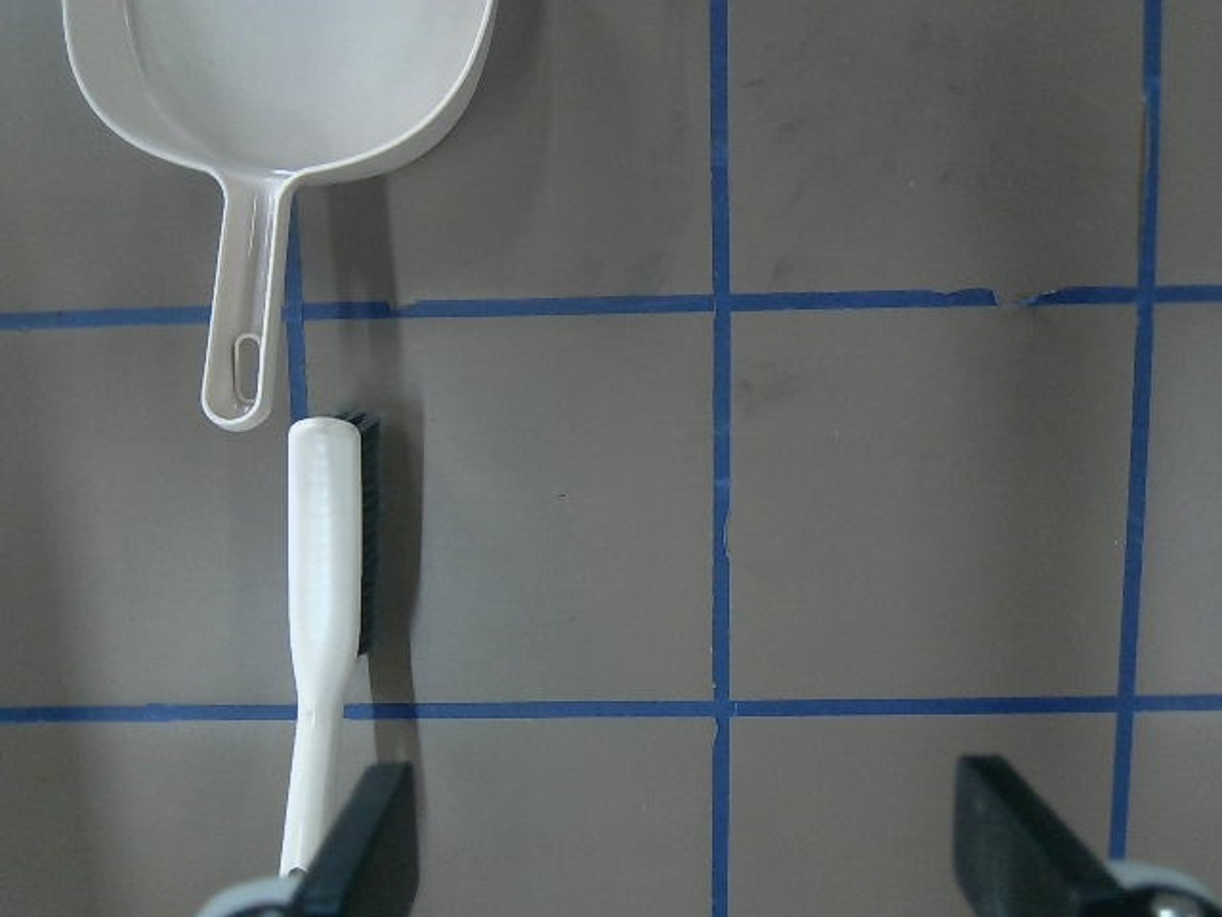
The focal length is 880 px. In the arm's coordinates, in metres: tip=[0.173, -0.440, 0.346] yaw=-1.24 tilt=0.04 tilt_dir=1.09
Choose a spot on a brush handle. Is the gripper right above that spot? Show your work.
Brush handle: at (325, 444)
Where the gripper would land: (655, 520)
Offset right in the image ≈ -0.172 m
Offset up in the image ≈ 0.048 m
Image right, in the arm's axes = (cos(yaw), sin(yaw)) = (cos(-1.24), sin(-1.24)) = (0.325, -0.946)
Image up, in the arm's axes = (-sin(yaw), cos(yaw)) = (0.946, 0.325)
Move = offset right × image right + offset up × image up = -0.172 × (0.325, -0.946) + 0.048 × (0.946, 0.325) = (-0.010, 0.178) m
Goal = tip + move = (0.173, -0.440) + (-0.010, 0.178) = (0.163, -0.262) m
Length of the move = √((-0.010)² + 0.178²) = 0.178 m
Lined up (within 0.02 m)? 0.178 ≥ 0.02, so no
